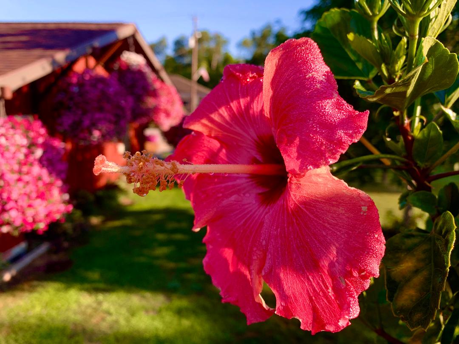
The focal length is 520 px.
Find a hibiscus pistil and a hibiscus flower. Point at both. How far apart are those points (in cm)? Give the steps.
Hibiscus pistil: pixel (174, 170), depth ≈ 24.3 cm
Hibiscus flower: pixel (276, 189), depth ≈ 25.3 cm
Offset across the image ≈ 5.0 cm
Depth offset = 25.3 − 24.3 = 1.0 cm
Total distance = √(offset across the image² + depth offset²) = √(5.0² + 1.0²) = 5.1 cm
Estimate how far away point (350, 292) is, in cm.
22.4
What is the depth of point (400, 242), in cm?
24.8
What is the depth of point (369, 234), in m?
0.222
